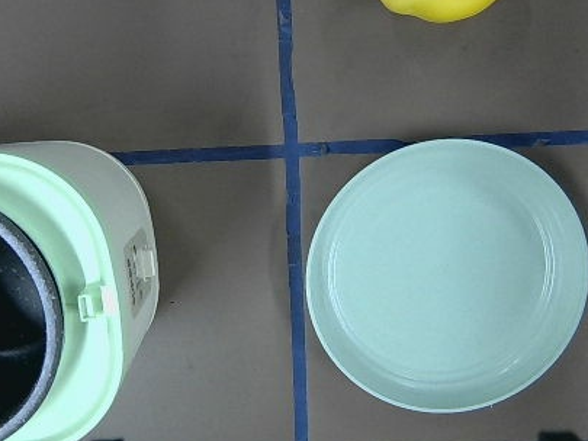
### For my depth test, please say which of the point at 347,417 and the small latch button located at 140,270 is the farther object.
point at 347,417

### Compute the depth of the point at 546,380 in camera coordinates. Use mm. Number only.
524

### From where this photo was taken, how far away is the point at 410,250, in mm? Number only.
494

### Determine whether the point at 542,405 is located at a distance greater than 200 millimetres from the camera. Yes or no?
Yes

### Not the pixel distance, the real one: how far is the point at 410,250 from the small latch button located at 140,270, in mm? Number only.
201

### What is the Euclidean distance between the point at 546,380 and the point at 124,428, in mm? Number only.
330

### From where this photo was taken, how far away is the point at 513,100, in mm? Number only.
483

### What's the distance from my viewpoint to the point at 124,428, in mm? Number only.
528

